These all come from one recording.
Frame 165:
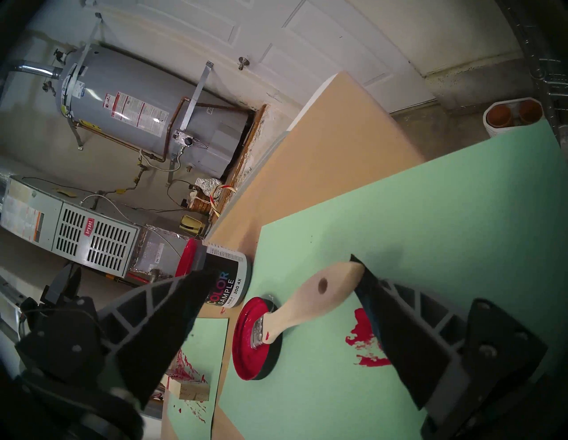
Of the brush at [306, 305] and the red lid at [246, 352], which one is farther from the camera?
the red lid
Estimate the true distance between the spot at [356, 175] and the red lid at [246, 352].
roughly 18.8 centimetres
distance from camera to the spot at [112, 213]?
roughly 129.5 centimetres
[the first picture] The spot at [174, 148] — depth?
roughly 154.2 centimetres
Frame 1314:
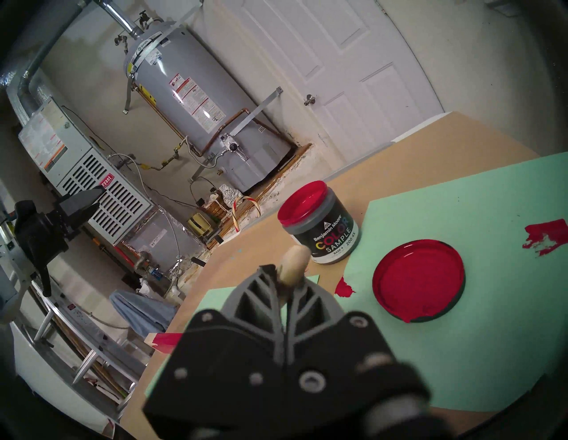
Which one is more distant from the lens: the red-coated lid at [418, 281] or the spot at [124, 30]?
the spot at [124, 30]
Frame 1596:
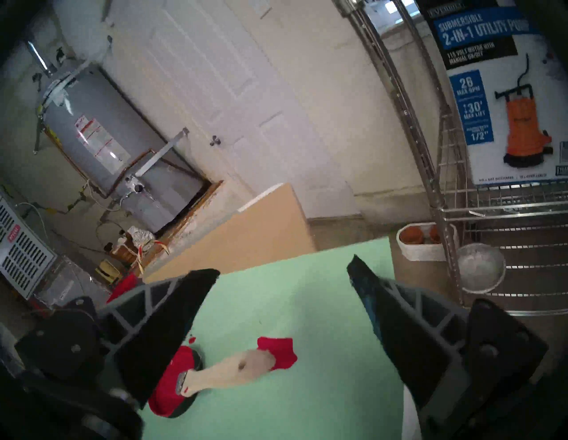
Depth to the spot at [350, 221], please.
roughly 138.9 centimetres
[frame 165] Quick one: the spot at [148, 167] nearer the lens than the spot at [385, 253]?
no
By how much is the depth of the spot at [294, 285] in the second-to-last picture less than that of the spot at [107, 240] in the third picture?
160.4 centimetres
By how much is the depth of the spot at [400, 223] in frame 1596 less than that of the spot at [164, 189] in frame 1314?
84.6 centimetres
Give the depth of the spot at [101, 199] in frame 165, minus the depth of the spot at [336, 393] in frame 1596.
119.0 centimetres
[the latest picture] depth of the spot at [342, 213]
roughly 140.0 centimetres
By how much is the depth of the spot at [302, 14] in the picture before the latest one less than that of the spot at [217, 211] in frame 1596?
76.3 centimetres
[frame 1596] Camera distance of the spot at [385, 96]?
roughly 71.9 centimetres
